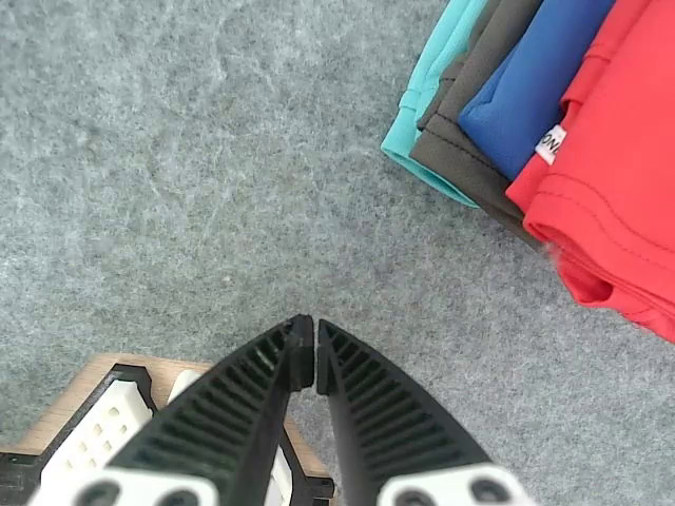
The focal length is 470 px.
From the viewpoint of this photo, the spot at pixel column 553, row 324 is 10 inches away.
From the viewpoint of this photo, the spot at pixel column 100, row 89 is 8 inches away.
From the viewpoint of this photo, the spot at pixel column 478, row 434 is 10 inches away.
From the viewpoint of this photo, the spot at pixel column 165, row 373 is 9 inches away.
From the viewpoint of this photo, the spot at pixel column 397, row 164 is 8 inches away.
